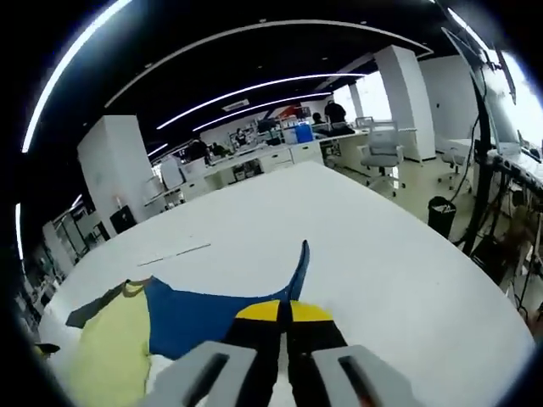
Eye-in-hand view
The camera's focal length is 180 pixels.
Where along the depth axis is pixel (176,278), counting from the camera? Use m. A rough figure will do.
Answer:
0.33 metres
Report the depth value at pixel (269,88). Use m. A rough figure will do.
Answer:
4.36 metres
please estimate depth for pixel (410,253)
Use m. A rough figure will do.
Answer:
0.22 metres
what is distance of pixel (389,150) to the camera
Use m. A rough figure will do.
Answer:
1.86 metres
Looking at this photo, what's the depth of pixel (312,157)? Use m. A rough figure will do.
Answer:
2.13 metres
What's the depth to pixel (406,303)? Use m. A rough figure will do.
Answer:
0.16 metres
Can you tell how far pixel (254,211) is from the camera? Use m. A rough figure will do.
Answer:
0.54 metres
